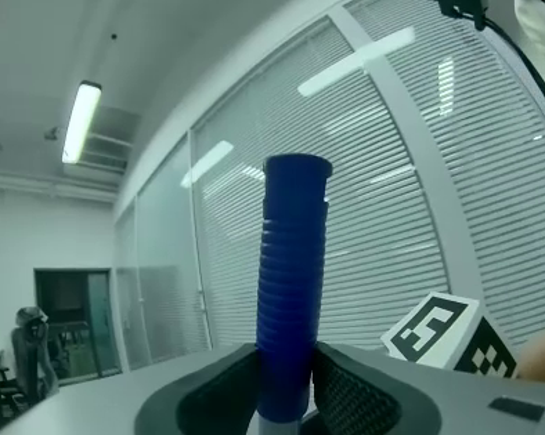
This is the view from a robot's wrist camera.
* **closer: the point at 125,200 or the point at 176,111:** The point at 176,111
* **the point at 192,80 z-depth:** 5.6 feet
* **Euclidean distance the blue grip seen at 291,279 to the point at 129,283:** 9.5 feet
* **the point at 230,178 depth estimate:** 3.9 feet
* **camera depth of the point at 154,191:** 6.2 feet
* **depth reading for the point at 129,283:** 7.3 feet
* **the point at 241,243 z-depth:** 3.5 feet
